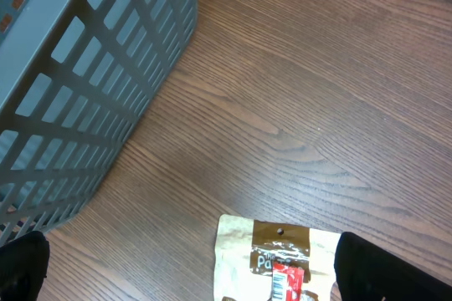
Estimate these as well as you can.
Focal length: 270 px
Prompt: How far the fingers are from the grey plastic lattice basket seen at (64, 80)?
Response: Distance is 5.0 inches.

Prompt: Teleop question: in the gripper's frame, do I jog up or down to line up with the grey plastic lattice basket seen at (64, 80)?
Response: The gripper should go up.

